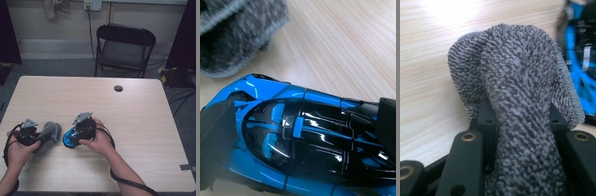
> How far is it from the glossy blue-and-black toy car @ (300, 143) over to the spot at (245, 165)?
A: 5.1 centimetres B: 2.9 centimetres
B
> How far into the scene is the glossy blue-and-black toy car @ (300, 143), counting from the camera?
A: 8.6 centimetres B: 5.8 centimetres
A
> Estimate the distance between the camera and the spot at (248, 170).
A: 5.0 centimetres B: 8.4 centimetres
B
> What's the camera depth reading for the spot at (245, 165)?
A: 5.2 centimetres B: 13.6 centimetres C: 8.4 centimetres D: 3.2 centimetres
C
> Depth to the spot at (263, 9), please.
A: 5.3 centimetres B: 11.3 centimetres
B
